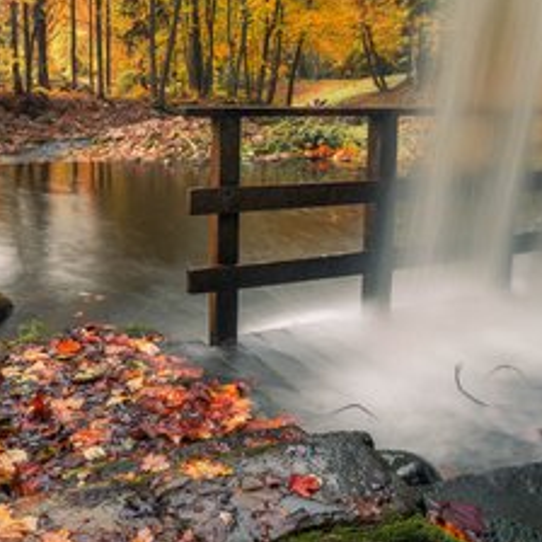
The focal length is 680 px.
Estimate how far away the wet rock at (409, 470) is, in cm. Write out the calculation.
Edges: (378, 450), (434, 484)
Physical size: about 35.1 cm
Size in pixels = sqrt((434 - 378)^2 + (484 - 450)^2) = 66 px
Depth = focal length * physical size / size in pixels = 680 * 35.1 / 66 = 361.6 cm
